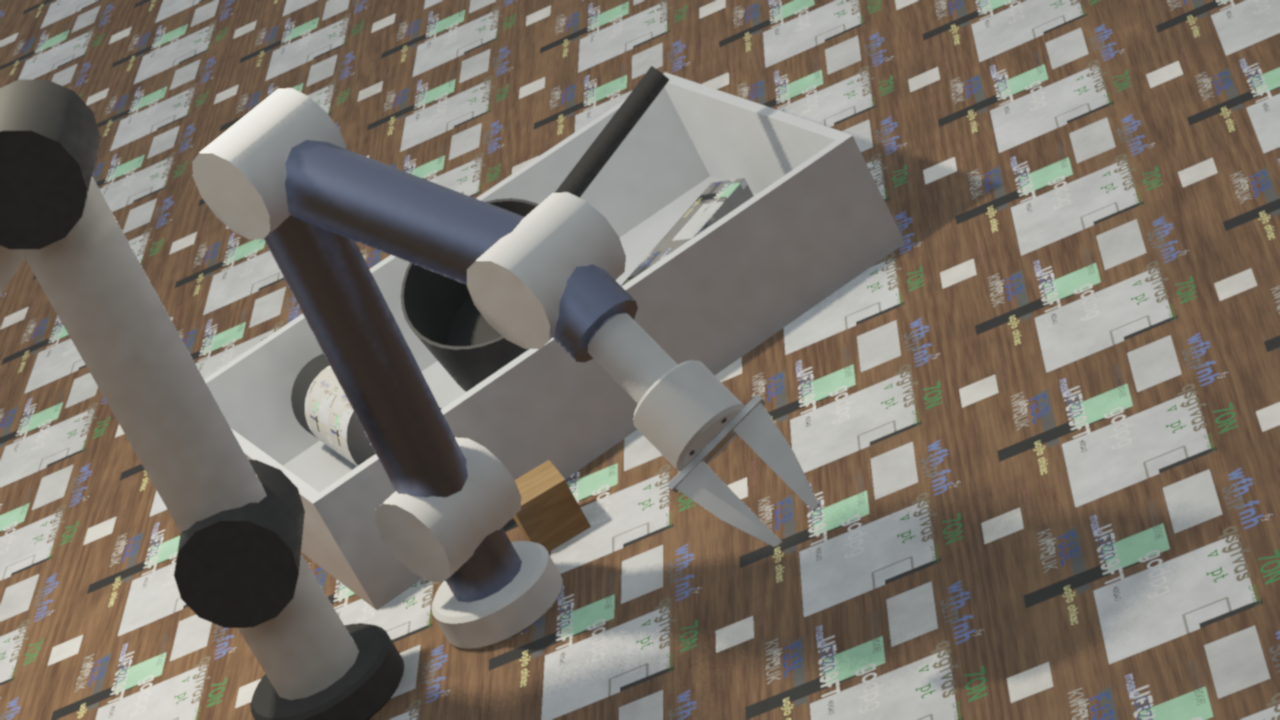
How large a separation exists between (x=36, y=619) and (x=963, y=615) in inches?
44.75

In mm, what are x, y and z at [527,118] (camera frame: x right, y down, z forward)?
(-128, -274, 3996)

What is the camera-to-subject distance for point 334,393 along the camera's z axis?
334.0 centimetres

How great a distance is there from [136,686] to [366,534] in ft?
0.930

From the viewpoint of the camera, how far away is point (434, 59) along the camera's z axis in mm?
4317

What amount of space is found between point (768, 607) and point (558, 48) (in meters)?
1.468

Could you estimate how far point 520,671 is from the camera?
9.522ft

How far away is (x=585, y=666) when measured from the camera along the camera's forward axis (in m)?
2.860

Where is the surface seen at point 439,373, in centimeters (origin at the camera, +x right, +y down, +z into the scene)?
(-19.9, 1.3, 348.9)

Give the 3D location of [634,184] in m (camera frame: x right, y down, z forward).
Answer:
(-0.006, -0.178, 3.568)

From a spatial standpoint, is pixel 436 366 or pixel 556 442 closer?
pixel 556 442

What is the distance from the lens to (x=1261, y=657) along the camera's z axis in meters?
2.438

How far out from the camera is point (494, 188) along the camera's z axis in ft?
11.516

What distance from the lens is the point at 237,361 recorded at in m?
3.429

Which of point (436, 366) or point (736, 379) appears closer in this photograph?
point (736, 379)

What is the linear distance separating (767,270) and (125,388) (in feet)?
2.167

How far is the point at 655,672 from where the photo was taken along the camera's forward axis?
9.187 feet

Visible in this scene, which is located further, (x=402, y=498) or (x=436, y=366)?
(x=436, y=366)

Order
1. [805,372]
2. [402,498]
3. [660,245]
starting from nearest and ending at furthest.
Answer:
1. [402,498]
2. [805,372]
3. [660,245]

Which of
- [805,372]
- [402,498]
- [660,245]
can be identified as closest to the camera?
[402,498]

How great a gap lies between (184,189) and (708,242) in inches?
51.70

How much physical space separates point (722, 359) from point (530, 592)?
36.4 centimetres

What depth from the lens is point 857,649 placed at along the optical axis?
269.0cm
